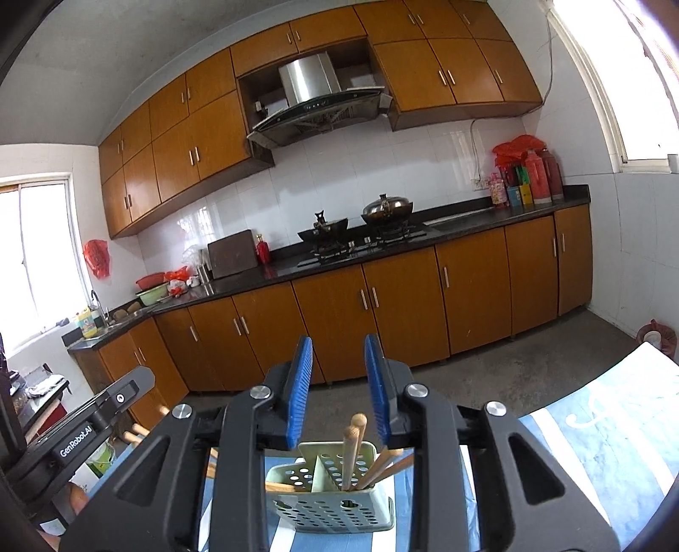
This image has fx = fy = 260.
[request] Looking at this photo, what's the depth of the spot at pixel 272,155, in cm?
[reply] about 178.9 centimetres
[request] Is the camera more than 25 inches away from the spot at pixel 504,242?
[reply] yes
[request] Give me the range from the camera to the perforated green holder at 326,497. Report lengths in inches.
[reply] about 7.0 inches
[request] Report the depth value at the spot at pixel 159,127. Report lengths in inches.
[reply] about 56.5 inches
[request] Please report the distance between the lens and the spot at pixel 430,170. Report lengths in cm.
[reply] about 170.5 centimetres
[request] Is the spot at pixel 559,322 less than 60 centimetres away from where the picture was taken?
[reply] no
